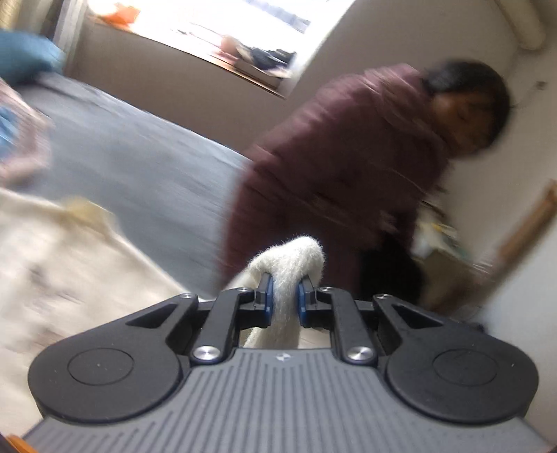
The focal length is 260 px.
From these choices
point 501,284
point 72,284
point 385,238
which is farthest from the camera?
point 501,284

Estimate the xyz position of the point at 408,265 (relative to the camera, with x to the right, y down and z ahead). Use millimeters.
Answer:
(343, 106, 655)

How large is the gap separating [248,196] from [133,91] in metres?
1.308

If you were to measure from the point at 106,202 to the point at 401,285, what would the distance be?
0.751 m

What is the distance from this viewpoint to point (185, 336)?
0.073m

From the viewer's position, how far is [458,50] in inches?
42.69

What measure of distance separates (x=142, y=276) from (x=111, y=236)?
0.354 ft

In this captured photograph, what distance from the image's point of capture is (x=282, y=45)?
5.486 ft

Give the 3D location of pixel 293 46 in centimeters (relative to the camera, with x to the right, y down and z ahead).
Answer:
(6.9, -140.8, 168.1)

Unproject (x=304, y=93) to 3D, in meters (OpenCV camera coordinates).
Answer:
(0.115, -0.746, 1.329)

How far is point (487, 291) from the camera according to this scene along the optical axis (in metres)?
1.028

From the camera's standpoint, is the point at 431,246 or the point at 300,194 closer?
the point at 300,194

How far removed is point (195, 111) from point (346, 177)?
3.978 feet

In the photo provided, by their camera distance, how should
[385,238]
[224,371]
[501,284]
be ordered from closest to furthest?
[224,371] → [385,238] → [501,284]

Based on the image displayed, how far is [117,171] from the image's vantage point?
1.883 ft

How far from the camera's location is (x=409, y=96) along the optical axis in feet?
1.222

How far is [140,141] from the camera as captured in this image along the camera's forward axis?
2.349 ft

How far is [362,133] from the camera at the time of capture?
406mm

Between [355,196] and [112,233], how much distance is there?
486mm

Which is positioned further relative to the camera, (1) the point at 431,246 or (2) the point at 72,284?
(1) the point at 431,246

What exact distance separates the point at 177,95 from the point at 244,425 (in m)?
1.576

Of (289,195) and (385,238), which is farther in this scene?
(385,238)

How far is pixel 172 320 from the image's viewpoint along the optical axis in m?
0.073
